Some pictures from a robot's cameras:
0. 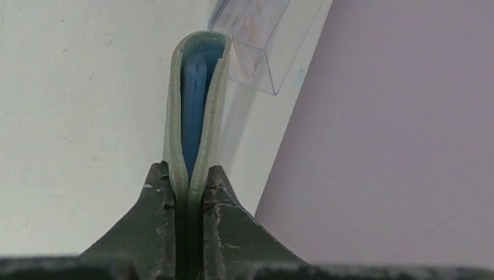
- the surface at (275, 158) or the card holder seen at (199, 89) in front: card holder seen at (199, 89)
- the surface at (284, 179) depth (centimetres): 89.8
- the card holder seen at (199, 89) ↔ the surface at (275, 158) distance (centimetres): 77.1
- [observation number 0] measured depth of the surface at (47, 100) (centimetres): 28.5
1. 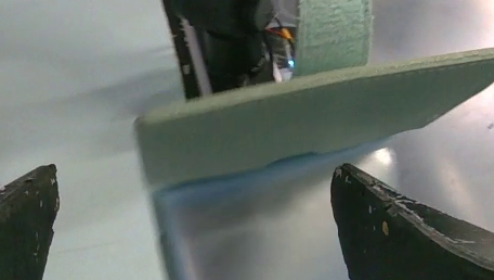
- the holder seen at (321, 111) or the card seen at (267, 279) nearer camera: holder
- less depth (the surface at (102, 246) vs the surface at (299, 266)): surface at (299, 266)
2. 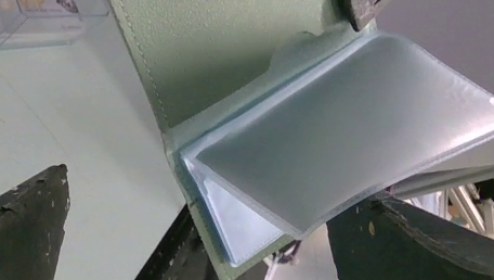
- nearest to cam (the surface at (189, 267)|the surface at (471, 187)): surface at (189, 267)
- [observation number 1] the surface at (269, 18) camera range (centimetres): 43.8
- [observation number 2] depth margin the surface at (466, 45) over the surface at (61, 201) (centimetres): 57.9
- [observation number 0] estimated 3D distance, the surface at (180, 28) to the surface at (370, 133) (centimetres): 53.7
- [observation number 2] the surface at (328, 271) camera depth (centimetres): 69.0
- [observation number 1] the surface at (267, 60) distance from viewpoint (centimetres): 51.1
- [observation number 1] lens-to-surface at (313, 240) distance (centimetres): 19.0
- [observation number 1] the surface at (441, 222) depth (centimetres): 10.1
